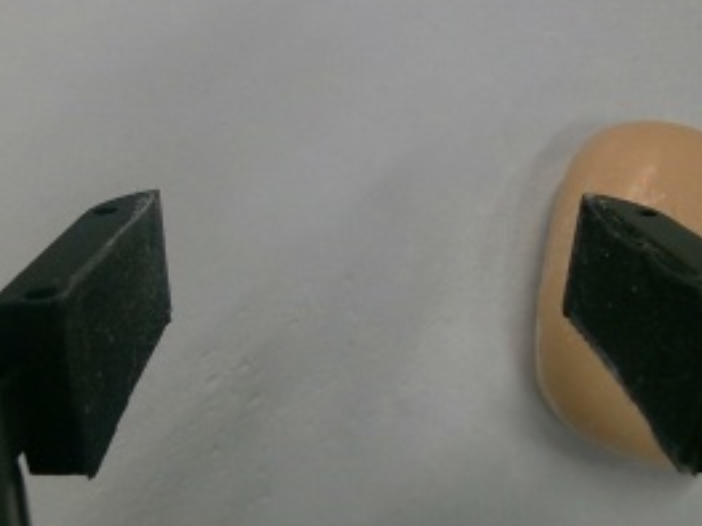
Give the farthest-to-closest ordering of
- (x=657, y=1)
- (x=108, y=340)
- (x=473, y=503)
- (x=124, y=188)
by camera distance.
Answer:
(x=657, y=1) > (x=124, y=188) > (x=473, y=503) > (x=108, y=340)

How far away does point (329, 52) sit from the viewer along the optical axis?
0.19 meters

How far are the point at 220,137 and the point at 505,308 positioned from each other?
0.10m

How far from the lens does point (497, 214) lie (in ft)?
0.58

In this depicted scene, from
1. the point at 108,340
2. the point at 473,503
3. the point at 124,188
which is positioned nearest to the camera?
the point at 108,340

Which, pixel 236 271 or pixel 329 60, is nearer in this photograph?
pixel 236 271

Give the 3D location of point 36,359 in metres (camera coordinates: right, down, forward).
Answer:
(-0.039, 0.012, 0.071)

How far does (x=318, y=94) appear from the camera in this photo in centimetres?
18.8

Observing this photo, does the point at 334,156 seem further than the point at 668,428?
Yes

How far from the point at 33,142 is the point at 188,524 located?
124 millimetres

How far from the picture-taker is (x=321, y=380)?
160 millimetres

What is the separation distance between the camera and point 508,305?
0.555 ft

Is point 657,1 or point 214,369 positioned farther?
point 657,1

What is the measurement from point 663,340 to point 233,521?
0.371 feet

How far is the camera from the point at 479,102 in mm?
190

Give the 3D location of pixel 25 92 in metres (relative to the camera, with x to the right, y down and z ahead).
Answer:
(-0.107, -0.056, 0.183)

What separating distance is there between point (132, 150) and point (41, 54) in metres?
0.05

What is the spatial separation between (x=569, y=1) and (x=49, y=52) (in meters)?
0.18

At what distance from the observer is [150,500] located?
148 millimetres

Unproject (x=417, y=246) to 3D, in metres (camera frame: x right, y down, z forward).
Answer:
(0.020, -0.005, 0.173)

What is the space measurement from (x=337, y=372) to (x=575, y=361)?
2.41 inches

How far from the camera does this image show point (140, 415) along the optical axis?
155 millimetres

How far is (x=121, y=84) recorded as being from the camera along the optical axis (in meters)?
0.19
